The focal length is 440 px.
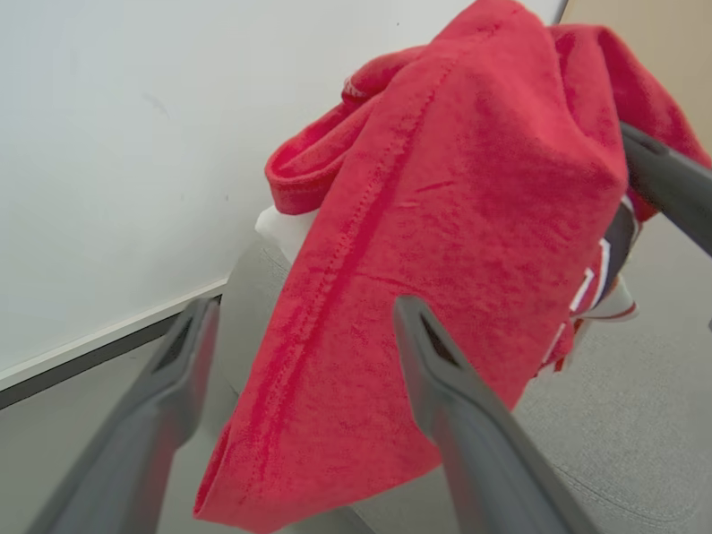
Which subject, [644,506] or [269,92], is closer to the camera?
[644,506]

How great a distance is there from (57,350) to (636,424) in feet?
2.478

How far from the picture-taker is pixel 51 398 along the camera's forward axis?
2.110 feet

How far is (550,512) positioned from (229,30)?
0.707 m

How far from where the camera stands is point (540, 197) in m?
0.144

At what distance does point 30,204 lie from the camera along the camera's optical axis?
50.5 cm

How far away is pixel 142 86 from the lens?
552 mm

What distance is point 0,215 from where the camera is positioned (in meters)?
0.481

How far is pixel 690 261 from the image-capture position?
2.149 feet

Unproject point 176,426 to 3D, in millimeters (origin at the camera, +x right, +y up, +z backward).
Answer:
(-33, -30, -77)

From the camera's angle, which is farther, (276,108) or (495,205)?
(276,108)

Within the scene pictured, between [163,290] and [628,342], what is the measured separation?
68.6 cm

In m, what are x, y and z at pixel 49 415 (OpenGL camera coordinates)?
(-0.481, -0.235, -0.618)

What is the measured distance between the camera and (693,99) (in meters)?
1.263

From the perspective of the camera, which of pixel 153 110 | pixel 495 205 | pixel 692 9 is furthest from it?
pixel 692 9

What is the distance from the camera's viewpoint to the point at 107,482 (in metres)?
0.058

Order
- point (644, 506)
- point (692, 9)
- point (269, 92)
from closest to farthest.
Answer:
point (644, 506), point (269, 92), point (692, 9)

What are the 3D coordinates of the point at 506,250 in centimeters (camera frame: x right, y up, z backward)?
(4.8, 0.5, -14.9)

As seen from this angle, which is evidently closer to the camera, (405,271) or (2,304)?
(405,271)

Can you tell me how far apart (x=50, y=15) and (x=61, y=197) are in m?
0.217

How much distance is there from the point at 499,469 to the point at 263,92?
74.9cm

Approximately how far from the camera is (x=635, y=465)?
392mm

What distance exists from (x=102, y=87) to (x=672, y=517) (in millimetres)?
735
